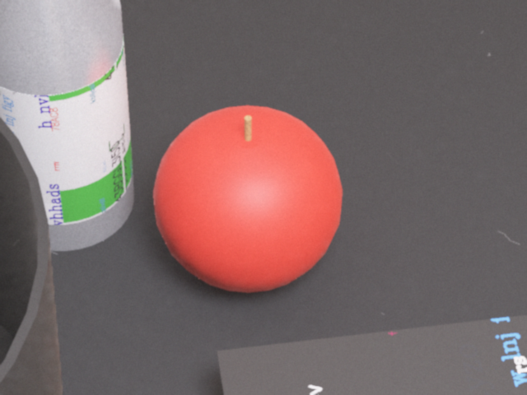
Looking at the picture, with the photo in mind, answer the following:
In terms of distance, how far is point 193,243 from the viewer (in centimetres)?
61.8

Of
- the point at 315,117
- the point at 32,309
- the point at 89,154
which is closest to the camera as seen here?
the point at 32,309

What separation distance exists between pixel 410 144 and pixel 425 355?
12.6cm

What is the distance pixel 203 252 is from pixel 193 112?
0.110 meters

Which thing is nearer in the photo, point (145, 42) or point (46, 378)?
point (46, 378)

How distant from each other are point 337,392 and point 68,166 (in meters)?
0.127

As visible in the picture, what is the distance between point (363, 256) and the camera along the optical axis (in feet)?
2.176

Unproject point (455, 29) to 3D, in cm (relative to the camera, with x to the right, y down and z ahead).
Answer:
(8.0, -7.0, 74.6)

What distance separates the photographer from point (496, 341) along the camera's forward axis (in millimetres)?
604

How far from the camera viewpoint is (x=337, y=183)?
63.0cm

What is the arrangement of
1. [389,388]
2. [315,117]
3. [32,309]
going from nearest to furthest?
[32,309] → [389,388] → [315,117]

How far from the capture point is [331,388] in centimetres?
59.0

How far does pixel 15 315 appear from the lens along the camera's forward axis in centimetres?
61.8

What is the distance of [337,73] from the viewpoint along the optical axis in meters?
0.728

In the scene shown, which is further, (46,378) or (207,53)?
(207,53)

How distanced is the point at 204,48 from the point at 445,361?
20.1cm

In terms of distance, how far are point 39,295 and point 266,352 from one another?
118 mm

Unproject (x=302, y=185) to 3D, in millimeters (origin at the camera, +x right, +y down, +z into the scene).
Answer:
(13, -4, 614)

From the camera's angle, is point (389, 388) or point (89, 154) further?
point (89, 154)

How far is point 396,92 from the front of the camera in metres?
0.721

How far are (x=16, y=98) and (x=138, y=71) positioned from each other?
12.8cm

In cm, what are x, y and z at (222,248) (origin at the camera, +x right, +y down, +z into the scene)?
(-1.4, 1.8, 61.3)

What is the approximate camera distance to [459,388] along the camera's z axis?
0.590 metres
